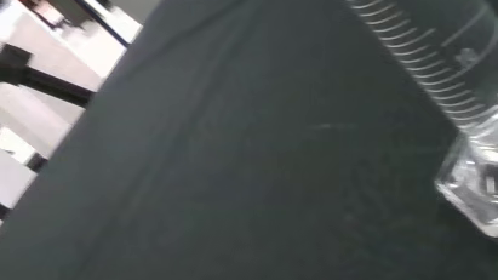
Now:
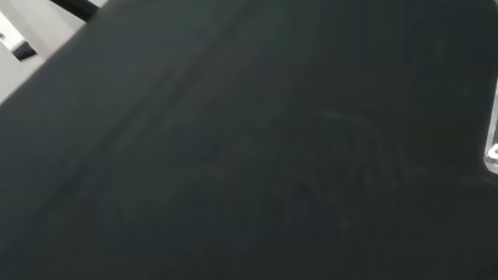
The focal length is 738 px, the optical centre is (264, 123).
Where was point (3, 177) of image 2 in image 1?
[29, 262]
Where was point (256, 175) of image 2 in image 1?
[261, 196]
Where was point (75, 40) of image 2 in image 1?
[77, 125]
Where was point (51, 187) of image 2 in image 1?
[75, 258]
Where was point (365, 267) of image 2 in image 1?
[371, 247]
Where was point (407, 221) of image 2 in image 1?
[402, 198]
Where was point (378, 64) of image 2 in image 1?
[354, 73]
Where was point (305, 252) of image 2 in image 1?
[316, 250]
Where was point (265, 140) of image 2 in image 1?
[265, 164]
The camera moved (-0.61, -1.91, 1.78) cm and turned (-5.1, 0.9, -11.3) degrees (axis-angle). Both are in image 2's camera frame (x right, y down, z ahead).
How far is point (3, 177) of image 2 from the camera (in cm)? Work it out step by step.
Same point in image 1: (29, 262)
Lens distortion: small
With the camera's turn undone = (29, 262) rotated by (5.1, -0.9, 11.3) degrees = (2, 147)
Disparity in y = 147 − 177 = -30 px
Pixels from centre = 147 − 123 = 24 px
Depth = (focal length × move down − pixels from centre × move ahead) ÷ disparity = (738 × (-1.91) − 24 × 1.78) ÷ (-30) = (-1409.58 − 42.72) ÷ (-30) = -1452.3 ÷ (-30) = 48.4 cm
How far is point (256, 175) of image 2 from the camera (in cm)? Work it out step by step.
Same point in image 1: (261, 196)
Lens distortion: small
With the camera's turn undone = (261, 196) rotated by (5.1, -0.9, 11.3) degrees = (242, 127)
Disparity in y = 127 − 175 = -48 px
Pixels from centre = 127 − 123 = 4 px
Depth = (focal length × move down − pixels from centre × move ahead) ÷ disparity = (738 × (-1.91) − 4 × 1.78) ÷ (-48) = (-1409.58 − 7.12) ÷ (-48) = -1416.7 ÷ (-48) = 29.5 cm
